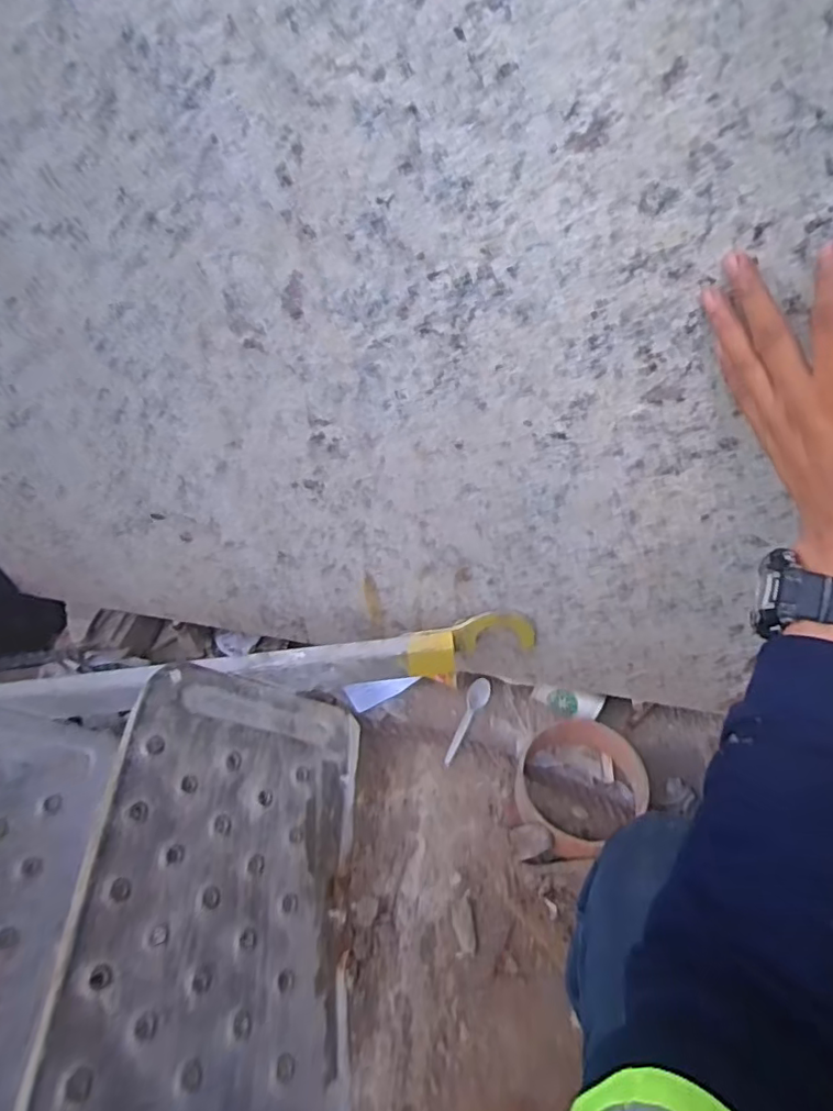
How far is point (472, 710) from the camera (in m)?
0.901
